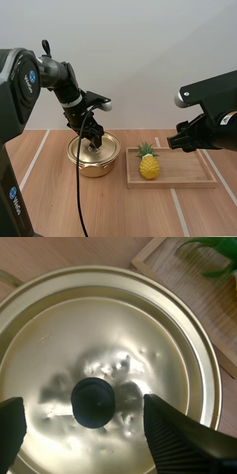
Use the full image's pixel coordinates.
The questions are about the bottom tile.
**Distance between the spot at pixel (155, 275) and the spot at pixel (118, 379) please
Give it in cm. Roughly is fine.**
It comes to 12 cm.

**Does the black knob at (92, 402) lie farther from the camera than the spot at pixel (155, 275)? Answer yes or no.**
no

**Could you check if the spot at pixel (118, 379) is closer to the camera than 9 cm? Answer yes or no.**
no

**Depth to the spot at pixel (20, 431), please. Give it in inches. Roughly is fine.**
Somewhere near 4 in.

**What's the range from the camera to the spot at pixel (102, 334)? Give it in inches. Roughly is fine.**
Estimated at 5 in.

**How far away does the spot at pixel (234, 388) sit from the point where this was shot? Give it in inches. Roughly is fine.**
Somewhere near 9 in.

